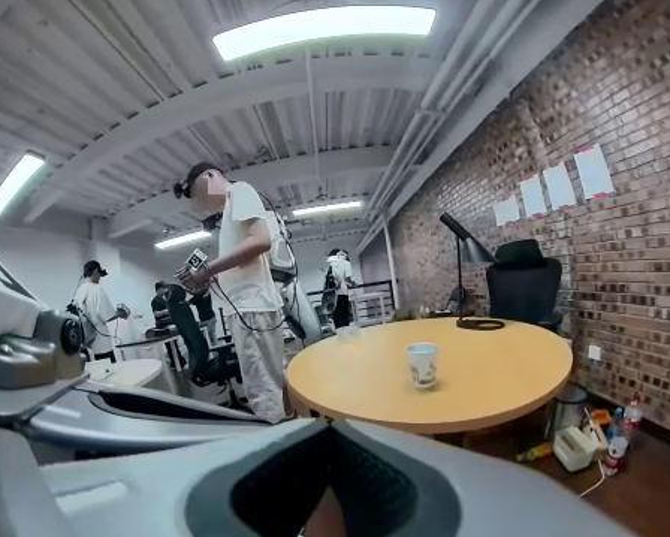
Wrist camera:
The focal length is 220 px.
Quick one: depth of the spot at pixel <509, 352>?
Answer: Approximately 0.55 metres.
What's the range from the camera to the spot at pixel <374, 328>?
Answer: Approximately 1.25 metres.
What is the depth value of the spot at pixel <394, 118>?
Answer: Approximately 2.73 metres.
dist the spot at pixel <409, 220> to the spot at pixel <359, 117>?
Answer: Approximately 2.12 metres.
